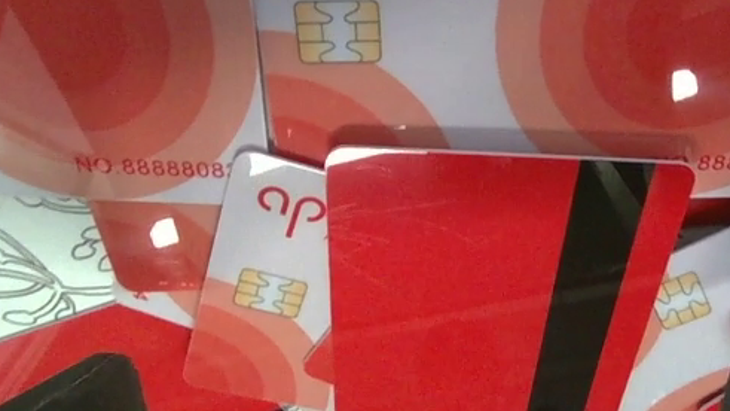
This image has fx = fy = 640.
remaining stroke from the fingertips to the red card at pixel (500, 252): 1.5 cm
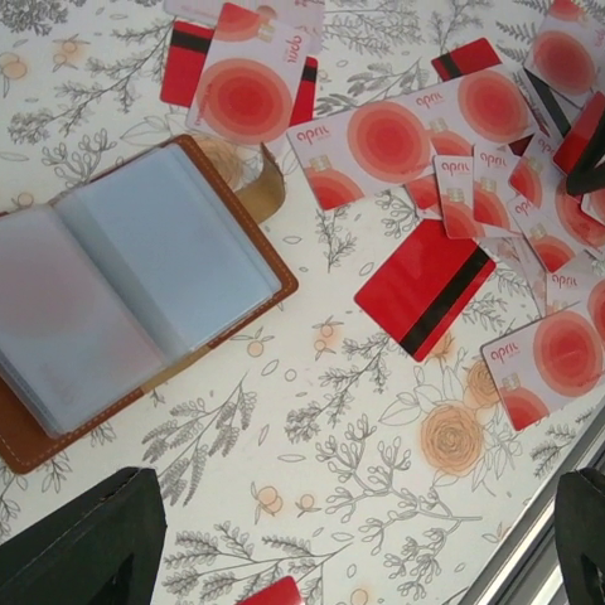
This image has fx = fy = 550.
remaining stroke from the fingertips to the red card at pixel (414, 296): 21.9 cm
